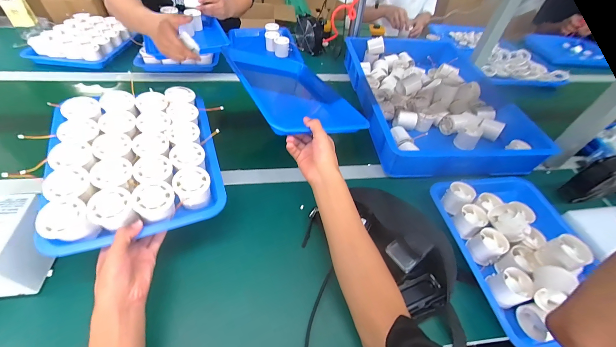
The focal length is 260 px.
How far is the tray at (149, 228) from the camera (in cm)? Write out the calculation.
Endpoints: (47, 150), (216, 151)
Actual span ≈ 30.6 cm
Apparent span = √((216 − 47)² + (151 − 150)²) = 169 px
Depth = focal length × actual span ÷ apparent span = 260 × 30.6 ÷ 169 = 47.1 cm
